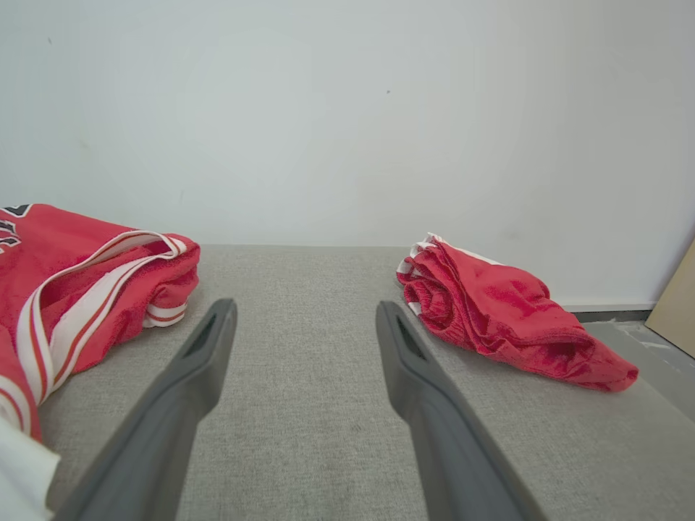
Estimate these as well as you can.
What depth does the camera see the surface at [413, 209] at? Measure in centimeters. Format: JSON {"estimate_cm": 76.7}
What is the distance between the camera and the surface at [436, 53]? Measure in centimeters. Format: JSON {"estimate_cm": 63.8}
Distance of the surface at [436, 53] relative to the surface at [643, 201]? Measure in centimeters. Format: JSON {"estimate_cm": 63.3}
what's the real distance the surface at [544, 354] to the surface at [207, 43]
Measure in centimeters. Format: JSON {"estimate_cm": 62.6}
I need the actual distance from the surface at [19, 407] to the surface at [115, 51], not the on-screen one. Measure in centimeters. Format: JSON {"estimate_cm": 59.4}
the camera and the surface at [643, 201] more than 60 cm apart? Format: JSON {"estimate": true}
